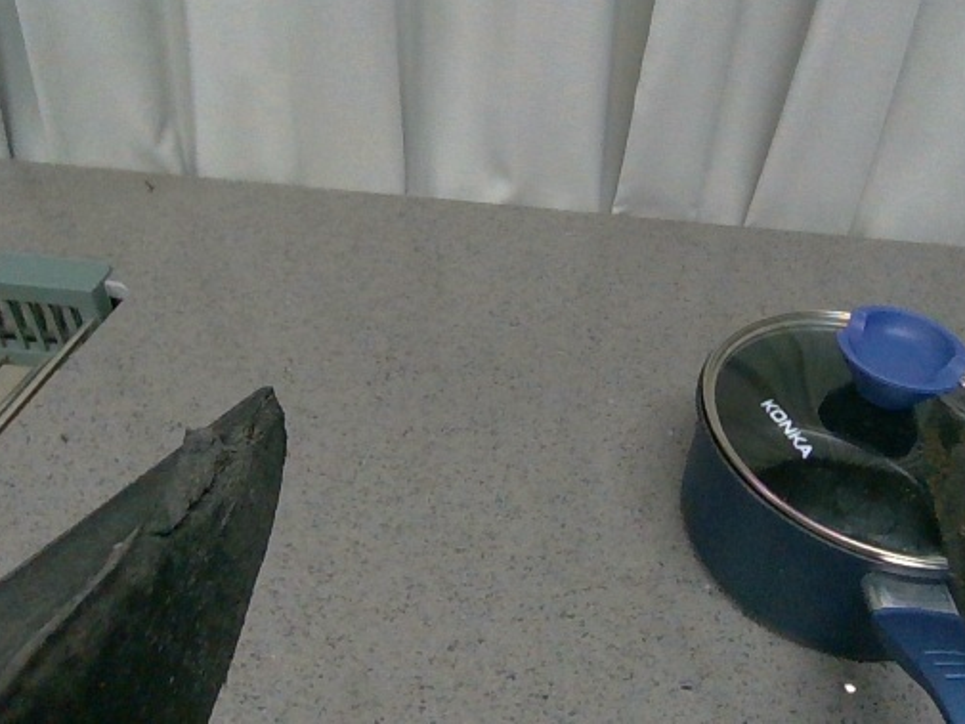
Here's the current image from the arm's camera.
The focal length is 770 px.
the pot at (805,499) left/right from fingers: Right by 4 in
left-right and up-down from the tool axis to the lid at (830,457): Right by 5 in and down by 7 in
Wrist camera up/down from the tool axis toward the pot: Down
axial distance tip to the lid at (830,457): 7 in
